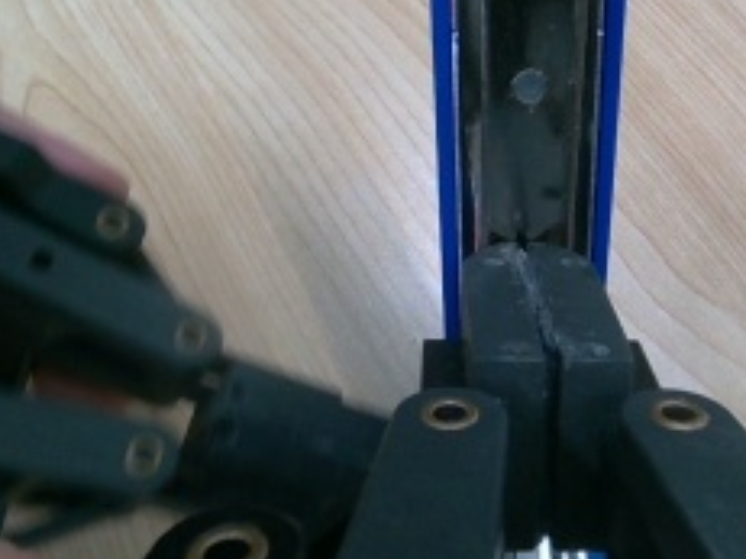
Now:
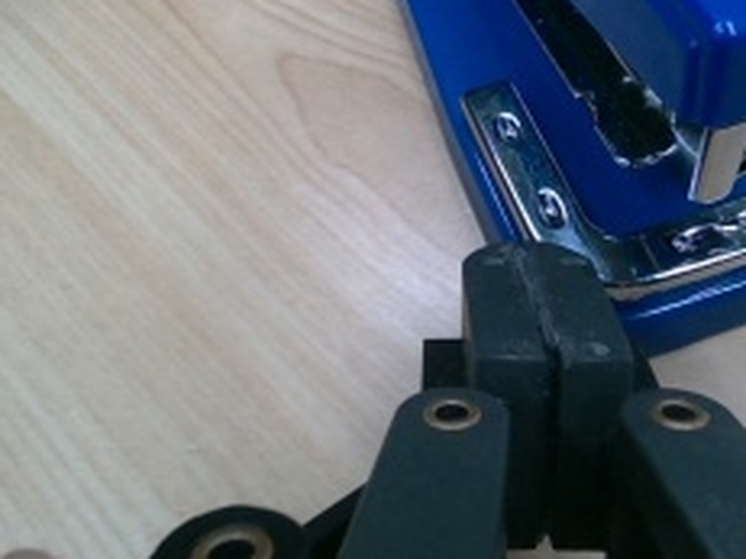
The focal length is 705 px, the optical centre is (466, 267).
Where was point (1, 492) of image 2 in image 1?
out of view
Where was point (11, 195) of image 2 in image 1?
out of view
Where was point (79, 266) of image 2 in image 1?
out of view
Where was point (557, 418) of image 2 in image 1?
on the gripper
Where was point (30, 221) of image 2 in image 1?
out of view
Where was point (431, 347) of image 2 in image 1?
on the gripper
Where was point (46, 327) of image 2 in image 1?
out of view
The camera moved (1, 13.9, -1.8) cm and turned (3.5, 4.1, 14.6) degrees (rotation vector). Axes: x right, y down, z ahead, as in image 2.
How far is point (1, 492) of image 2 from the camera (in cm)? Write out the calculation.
Match in image 1: out of view, so can't triangulate
Depth by eye ≈ 10.7 cm
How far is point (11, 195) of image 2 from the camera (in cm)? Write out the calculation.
Match in image 1: out of view, so can't triangulate
Depth by eye ≈ 13.9 cm
